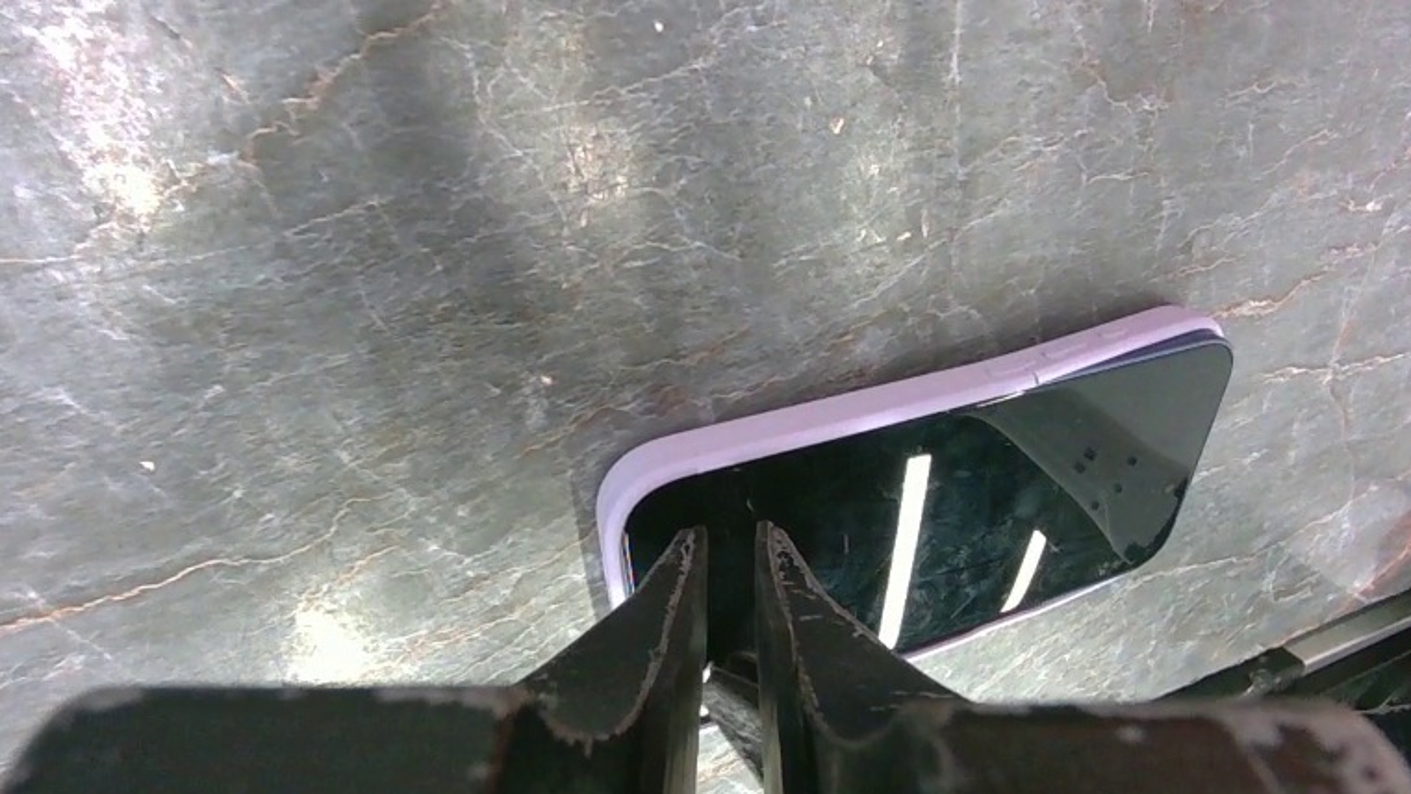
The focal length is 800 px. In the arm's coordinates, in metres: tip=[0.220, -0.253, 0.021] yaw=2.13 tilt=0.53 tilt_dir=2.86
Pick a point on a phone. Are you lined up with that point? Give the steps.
Phone: at (970, 486)
Spot straight below the gripper: (720, 533)
Error right in the image ≈ 0.059 m
Error up in the image ≈ -0.004 m
Image right, in the arm's axes = (cos(yaw), sin(yaw)) = (cos(2.13), sin(2.13)) = (-0.531, 0.848)
Image up, in the arm's axes = (-sin(yaw), cos(yaw)) = (-0.848, -0.531)
Move = error right × image right + error up × image up = 0.059 × (-0.531, 0.848) + (-0.004) × (-0.848, -0.531) = (-0.028, 0.052) m
Goal = tip + move = (0.220, -0.253) + (-0.028, 0.052) = (0.192, -0.201) m
Length of the move = √((-0.028)² + 0.052²) = 0.059 m
Lined up (within 0.02 m)? 0.059 ≥ 0.02, so no
